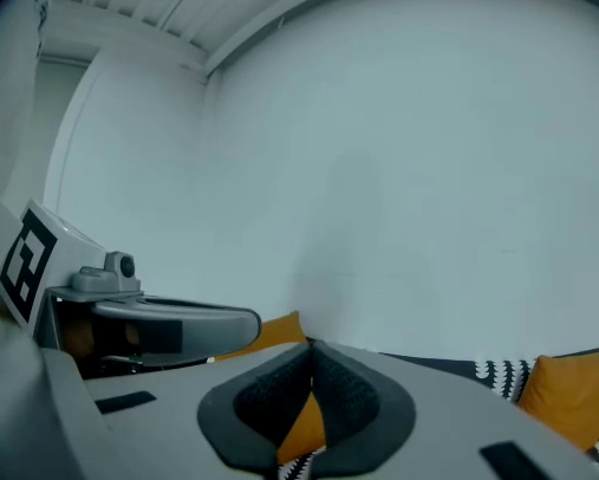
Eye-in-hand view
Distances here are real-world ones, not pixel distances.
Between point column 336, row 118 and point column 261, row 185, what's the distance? Somewhere around 21.0 inches.
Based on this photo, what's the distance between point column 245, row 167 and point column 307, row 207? Close to 21.7 inches.
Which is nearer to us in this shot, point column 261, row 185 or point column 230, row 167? That would be point column 261, row 185.
